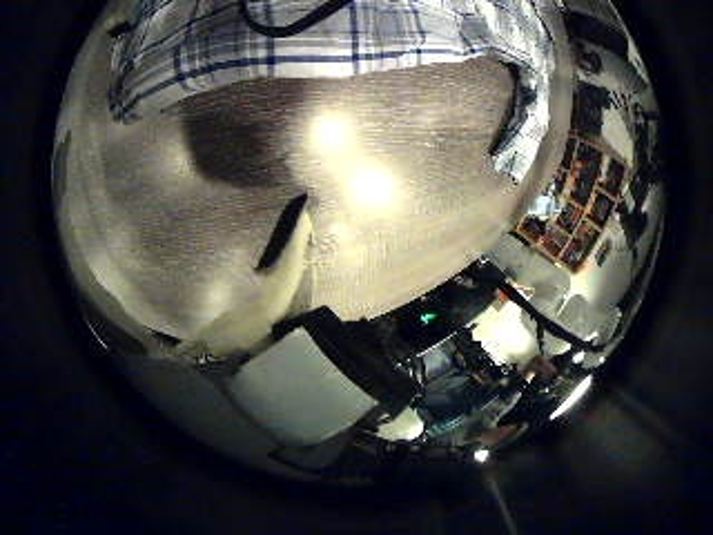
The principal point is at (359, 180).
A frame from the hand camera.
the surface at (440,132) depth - 102 mm
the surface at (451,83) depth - 90 mm
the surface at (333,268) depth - 117 mm
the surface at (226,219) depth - 75 mm
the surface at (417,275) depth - 173 mm
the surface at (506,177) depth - 168 mm
